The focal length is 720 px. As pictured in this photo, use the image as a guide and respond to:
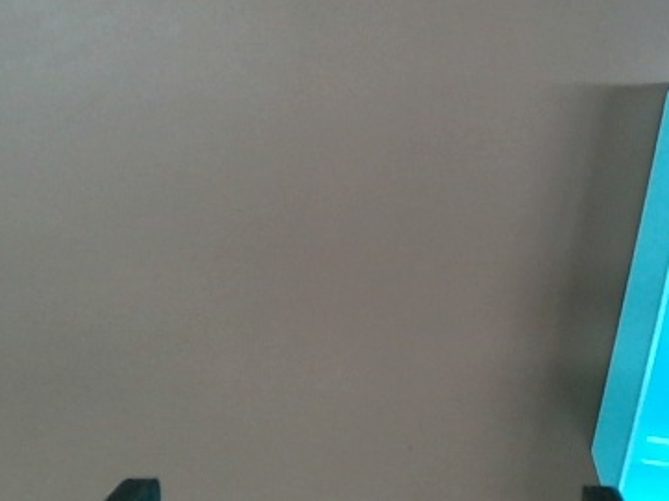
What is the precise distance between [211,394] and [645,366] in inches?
12.87

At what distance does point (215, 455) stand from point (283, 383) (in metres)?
0.083

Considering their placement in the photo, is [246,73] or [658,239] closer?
[658,239]

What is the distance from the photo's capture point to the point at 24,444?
60.3 cm

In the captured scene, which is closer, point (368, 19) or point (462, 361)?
point (368, 19)

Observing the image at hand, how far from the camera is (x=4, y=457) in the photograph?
60.7cm

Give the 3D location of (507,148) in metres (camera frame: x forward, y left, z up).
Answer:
(0.515, -0.127, 0.075)

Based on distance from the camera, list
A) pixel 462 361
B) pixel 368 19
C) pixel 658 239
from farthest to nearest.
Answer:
pixel 462 361 → pixel 368 19 → pixel 658 239

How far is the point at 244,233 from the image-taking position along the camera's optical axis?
1.805ft

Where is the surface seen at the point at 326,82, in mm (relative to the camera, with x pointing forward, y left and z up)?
(522, 5, 122)

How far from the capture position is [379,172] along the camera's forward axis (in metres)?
0.530

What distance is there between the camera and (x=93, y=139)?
0.550 metres

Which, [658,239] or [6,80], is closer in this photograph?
[658,239]

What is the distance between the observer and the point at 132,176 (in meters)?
0.552

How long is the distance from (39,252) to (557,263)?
39.2cm

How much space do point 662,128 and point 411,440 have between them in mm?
306

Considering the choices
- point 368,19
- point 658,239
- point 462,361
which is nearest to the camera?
point 658,239

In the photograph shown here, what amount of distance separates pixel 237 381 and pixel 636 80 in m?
0.378

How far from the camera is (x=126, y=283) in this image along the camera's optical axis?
0.568 metres

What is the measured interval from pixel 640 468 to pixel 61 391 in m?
0.459

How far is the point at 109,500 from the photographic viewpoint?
0.144 m

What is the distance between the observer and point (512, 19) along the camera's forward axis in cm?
49.9

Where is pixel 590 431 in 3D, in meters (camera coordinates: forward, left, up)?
(0.547, -0.202, -0.144)
